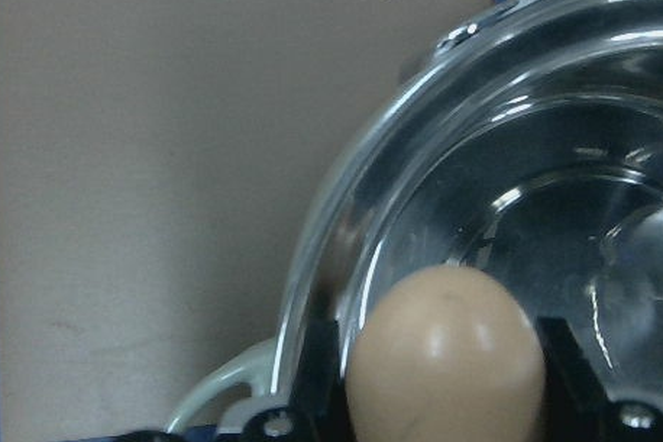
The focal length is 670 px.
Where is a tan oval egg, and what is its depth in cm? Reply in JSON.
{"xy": [445, 364], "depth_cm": 13.4}
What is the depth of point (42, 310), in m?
0.298
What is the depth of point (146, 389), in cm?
29.7
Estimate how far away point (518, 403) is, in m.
0.134
